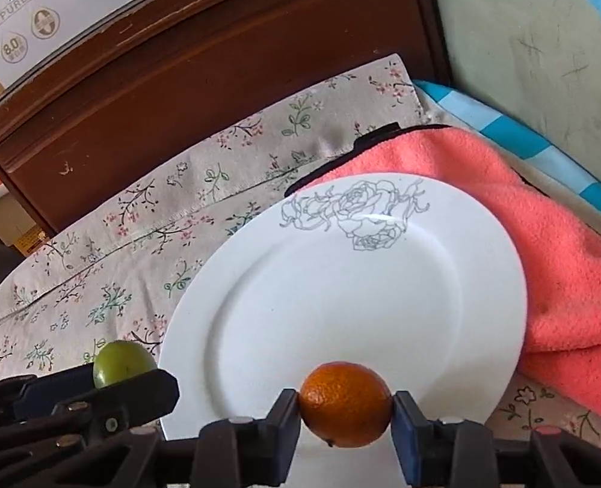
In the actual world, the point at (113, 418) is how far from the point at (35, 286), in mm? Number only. 344
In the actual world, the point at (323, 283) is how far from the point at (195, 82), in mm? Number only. 234
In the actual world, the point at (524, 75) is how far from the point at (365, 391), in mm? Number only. 285
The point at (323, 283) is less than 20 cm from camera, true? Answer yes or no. No
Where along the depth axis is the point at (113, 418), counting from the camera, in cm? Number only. 12.7
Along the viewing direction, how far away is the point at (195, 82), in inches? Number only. 14.7
